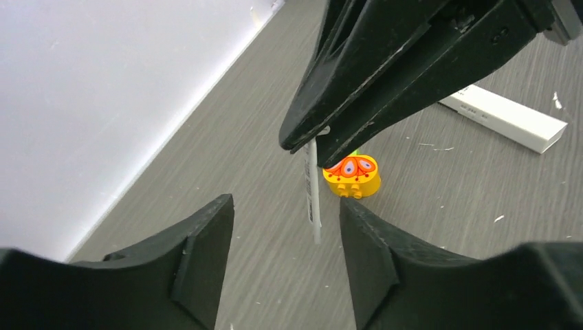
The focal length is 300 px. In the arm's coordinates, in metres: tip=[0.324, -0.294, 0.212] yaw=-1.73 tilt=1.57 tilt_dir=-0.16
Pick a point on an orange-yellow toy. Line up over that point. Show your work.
Orange-yellow toy: pixel (353, 178)
Spot straight below the gripper: (363, 303)
Error right in the image ~ 0.015 m, ignoring height (the point only appears left of the landing spot because of the viewpoint)
Error up in the image ~ 0.123 m
Image right, in the arm's axes = (cos(yaw), sin(yaw)) = (cos(-1.73), sin(-1.73)) = (-0.159, -0.987)
Image up, in the arm's axes = (-sin(yaw), cos(yaw)) = (0.987, -0.159)
Move = error right * image right + error up * image up = 0.015 * (-0.159, -0.987) + 0.123 * (0.987, -0.159) = (0.119, -0.034) m
Target = tip + move = (0.324, -0.294) + (0.119, -0.034) = (0.443, -0.328) m
Distance to move = sqrt(0.119**2 + (-0.034)**2) = 0.124 m
Lined up already (within 0.02 m)? 0.124 >= 0.02, so no
